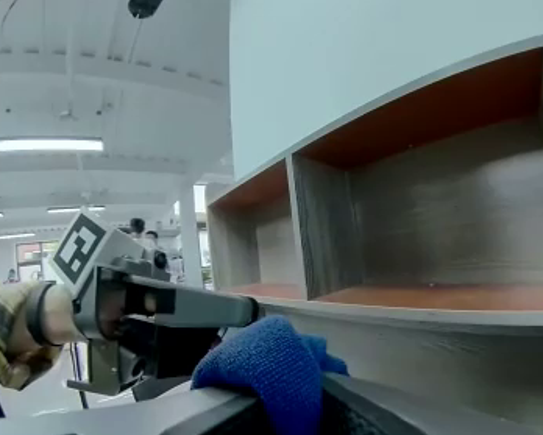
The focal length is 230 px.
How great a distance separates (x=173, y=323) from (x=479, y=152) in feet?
1.28

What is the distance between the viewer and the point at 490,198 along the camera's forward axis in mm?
222

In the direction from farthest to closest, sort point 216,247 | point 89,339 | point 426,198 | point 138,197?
1. point 138,197
2. point 216,247
3. point 426,198
4. point 89,339

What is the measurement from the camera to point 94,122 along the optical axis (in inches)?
94.73

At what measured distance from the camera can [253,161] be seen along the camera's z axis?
0.65 meters

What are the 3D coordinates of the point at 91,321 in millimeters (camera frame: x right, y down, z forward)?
(-144, 77, 152)

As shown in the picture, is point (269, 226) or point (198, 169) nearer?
point (269, 226)

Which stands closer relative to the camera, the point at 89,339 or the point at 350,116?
the point at 89,339

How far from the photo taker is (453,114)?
0.22 metres

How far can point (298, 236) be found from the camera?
0.31 m

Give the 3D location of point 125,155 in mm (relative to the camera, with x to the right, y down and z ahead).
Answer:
(-2187, -966, 3299)

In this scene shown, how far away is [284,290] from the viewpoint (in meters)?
0.42

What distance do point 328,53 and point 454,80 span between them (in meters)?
0.35

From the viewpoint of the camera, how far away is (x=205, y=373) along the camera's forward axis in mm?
86

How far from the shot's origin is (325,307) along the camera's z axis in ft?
0.87

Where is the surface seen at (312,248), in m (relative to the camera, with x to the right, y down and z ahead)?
(0.057, 0.043, 0.319)

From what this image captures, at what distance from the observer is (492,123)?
21.8 cm

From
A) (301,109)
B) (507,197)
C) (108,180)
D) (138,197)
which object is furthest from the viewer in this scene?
(138,197)

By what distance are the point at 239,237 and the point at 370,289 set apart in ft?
1.24

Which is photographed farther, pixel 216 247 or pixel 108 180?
pixel 108 180

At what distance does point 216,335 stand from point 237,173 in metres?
0.57

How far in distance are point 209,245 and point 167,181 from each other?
4032mm

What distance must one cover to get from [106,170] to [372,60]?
390.6 centimetres
